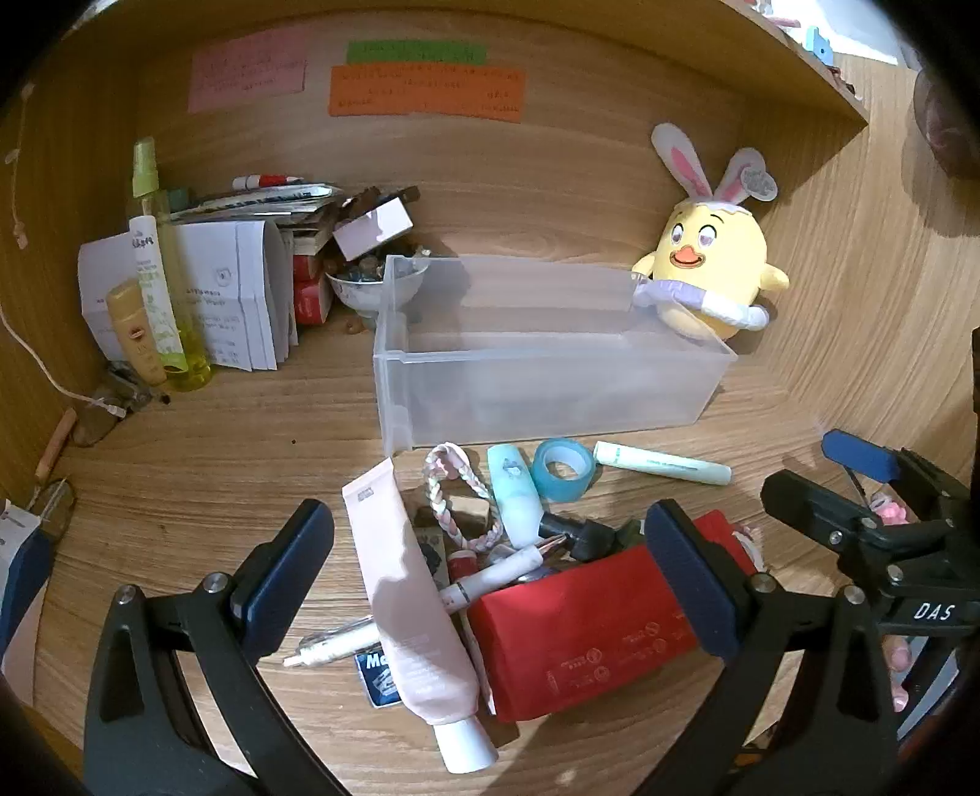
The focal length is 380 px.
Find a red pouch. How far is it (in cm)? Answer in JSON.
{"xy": [563, 639], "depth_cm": 11.9}
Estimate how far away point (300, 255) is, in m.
0.286
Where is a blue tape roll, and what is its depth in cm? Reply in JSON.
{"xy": [563, 490], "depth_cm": 21.5}
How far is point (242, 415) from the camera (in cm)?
24.3
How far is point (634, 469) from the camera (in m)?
0.241
